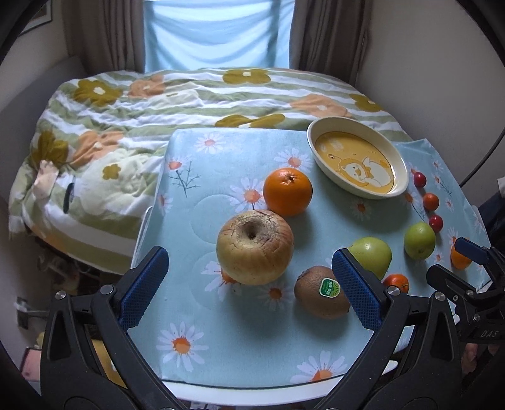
> For this photo, is the kiwi or the bowl closer to the camera? Tell me briefly.
Going with the kiwi.
> Find the true width of the orange at column 286, row 188. Give it in mm. Tell me briefly.
57 mm, roughly.
> So how far is the orange at column 286, row 188 from the bowl at column 372, row 170? Give it in mm. Tell me briefly.
Somewhere around 197 mm.
